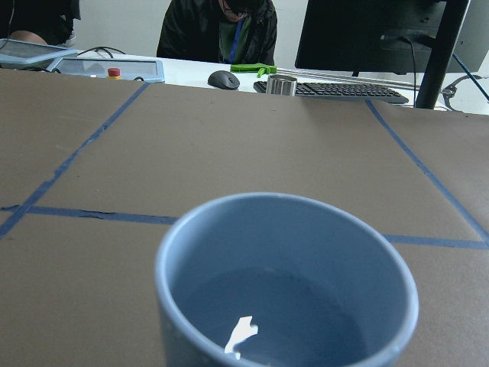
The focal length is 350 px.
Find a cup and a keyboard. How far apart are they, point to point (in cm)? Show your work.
Cup: pixel (270, 278), depth ≈ 15.6 cm
Keyboard: pixel (333, 91), depth ≈ 102.5 cm
Offset across the image ≈ 39.2 cm
Depth offset = 102.5 − 15.6 = 86.9 cm
Distance = √(offset across the image² + depth offset²) = √(39.2² + 86.9²) = 95.3 cm
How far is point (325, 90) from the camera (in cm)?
102.1
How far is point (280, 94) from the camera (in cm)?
67.3
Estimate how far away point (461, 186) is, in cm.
40.5
